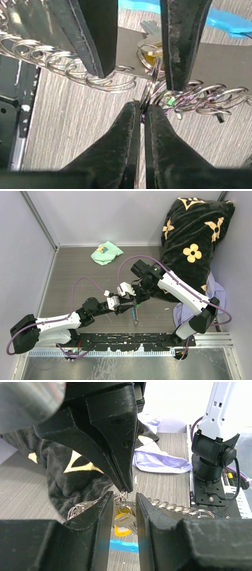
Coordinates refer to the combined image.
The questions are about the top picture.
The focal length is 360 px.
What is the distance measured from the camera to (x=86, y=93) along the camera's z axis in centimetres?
37.8

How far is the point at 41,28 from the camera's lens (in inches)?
6.43

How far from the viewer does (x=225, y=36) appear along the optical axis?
1.059 feet

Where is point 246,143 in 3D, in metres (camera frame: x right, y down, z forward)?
(0.125, 0.050, 0.371)

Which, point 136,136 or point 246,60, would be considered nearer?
point 136,136

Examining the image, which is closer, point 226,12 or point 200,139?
point 226,12

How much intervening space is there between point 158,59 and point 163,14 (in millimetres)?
67

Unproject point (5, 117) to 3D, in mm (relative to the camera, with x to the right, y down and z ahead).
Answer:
(-129, 24, 400)

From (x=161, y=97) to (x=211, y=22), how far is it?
19.4 centimetres

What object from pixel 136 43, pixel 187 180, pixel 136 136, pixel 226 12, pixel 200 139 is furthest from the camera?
pixel 200 139

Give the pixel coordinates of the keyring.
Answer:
(151, 91)

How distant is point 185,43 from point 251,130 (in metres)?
0.296

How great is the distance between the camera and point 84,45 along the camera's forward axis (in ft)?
0.350

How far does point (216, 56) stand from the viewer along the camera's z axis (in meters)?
0.167

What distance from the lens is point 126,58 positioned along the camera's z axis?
15.7 cm

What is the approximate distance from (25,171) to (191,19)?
0.203ft

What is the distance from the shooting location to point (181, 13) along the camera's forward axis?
0.085 m

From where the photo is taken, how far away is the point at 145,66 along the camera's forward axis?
6.03 inches
